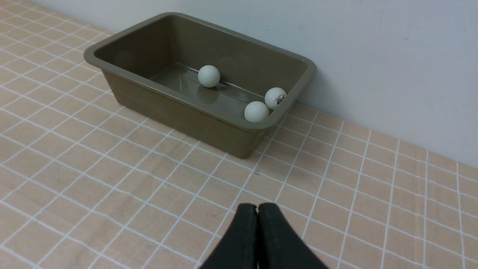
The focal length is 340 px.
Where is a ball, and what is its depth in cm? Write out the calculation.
Location: (208, 75)
Endpoints: (198, 76), (220, 76)
Span in pixels = 220 − 198 = 22 px
Physical span ≈ 3.9 cm
Depth = focal length × physical span ÷ span in pixels = 340 × 3.9 ÷ 22 = 60.3 cm
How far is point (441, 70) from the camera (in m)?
0.503
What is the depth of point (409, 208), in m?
0.475
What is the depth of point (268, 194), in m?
0.460
